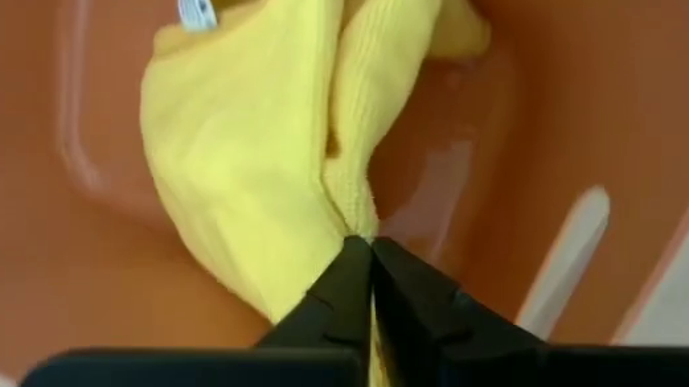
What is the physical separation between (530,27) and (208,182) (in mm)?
134

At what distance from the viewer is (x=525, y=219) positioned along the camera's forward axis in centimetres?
17.1

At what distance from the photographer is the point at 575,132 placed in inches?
5.85

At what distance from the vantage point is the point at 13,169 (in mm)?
218

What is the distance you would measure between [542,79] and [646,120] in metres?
0.059

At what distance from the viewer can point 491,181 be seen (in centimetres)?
20.4

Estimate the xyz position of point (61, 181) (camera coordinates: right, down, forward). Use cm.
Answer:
(-16.5, -0.7, 24.0)

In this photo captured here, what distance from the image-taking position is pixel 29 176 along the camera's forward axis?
225 mm

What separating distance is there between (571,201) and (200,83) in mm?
142

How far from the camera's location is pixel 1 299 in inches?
7.23

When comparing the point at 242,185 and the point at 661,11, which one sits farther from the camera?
the point at 242,185

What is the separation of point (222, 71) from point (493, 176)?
129 mm

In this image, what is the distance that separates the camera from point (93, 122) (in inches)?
9.61

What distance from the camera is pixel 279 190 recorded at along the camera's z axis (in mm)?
137

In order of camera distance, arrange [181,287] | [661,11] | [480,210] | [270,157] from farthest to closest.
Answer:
[181,287], [480,210], [270,157], [661,11]

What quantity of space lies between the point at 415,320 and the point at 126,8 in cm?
23.4

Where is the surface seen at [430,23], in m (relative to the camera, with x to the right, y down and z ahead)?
(0.028, -0.055, 0.139)

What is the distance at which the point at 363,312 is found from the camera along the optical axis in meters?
0.069

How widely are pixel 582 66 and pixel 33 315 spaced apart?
0.795 feet

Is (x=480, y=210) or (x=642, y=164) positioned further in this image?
(x=480, y=210)

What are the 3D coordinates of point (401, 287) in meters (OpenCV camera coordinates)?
(0.010, 0.016, 0.076)

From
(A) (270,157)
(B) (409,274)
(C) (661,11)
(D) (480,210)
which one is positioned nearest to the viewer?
(B) (409,274)
